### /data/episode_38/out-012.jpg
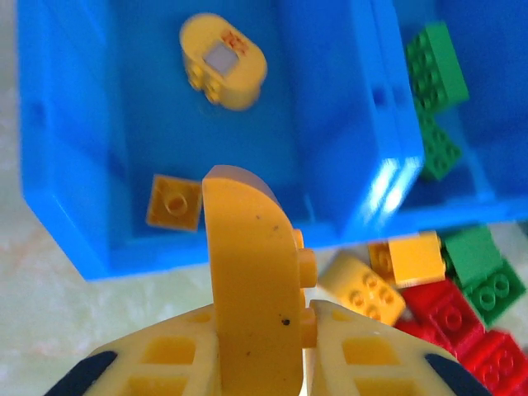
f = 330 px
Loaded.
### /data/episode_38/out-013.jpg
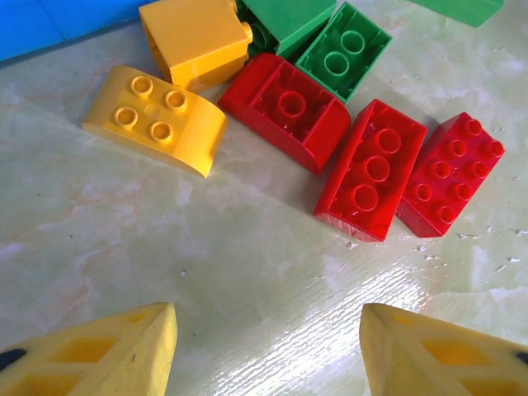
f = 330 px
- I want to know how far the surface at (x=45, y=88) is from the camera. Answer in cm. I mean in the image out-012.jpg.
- Looks like 12.2cm.
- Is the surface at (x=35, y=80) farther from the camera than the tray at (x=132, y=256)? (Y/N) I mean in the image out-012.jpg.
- N
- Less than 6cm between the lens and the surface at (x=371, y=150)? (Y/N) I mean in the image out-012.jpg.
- N
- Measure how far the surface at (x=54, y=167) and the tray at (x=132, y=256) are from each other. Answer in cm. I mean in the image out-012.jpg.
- Just about 6.5cm.
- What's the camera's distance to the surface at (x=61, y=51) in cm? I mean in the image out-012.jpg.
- Looks like 13.8cm.
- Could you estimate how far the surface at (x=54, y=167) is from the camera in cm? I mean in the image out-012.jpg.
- 12.1cm or so.
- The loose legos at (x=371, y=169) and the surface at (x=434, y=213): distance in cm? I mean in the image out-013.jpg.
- About 3.8cm apart.
